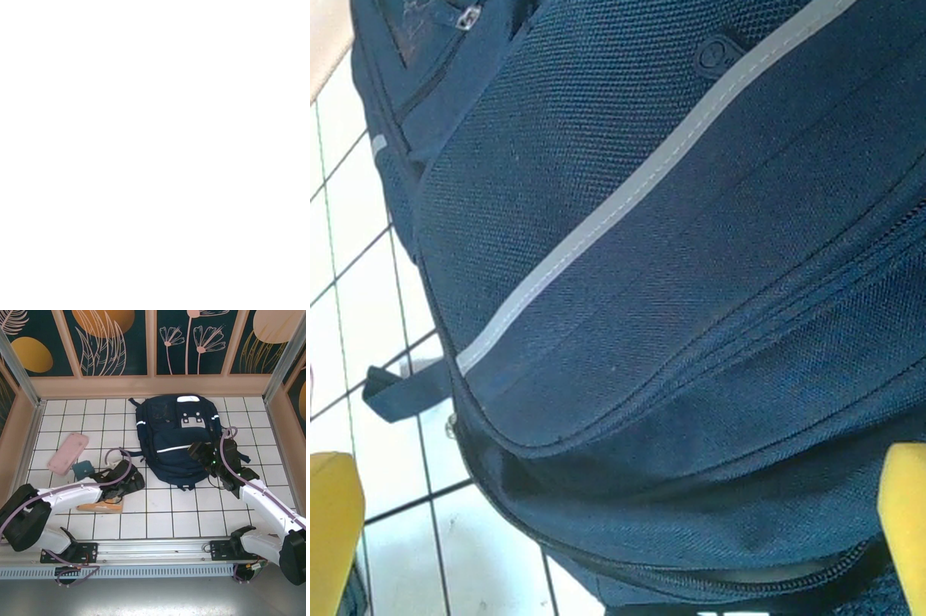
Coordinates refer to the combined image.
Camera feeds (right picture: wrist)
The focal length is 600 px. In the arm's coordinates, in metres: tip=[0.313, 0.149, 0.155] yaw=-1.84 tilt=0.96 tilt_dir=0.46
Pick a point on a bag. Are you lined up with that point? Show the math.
Bag: at (728, 238)
Where the gripper would land if it went straight down: (855, 434)
Offset right in the image ~ -0.021 m
Offset up in the image ~ 0.053 m
Image right, in the arm's axes = (cos(yaw), sin(yaw)) = (cos(-1.84), sin(-1.84)) = (-0.266, -0.964)
Image up, in the arm's axes = (-sin(yaw), cos(yaw)) = (0.964, -0.266)
Move = offset right * image right + offset up * image up = -0.021 * (-0.266, -0.964) + 0.053 * (0.964, -0.266) = (0.057, 0.006) m
Goal = tip + move = (0.313, 0.149) + (0.057, 0.006) = (0.370, 0.155) m
Length of the move = sqrt(0.057**2 + 0.006**2) = 0.057 m
Lined up (within 0.02 m)? 0.057 >= 0.02, so no
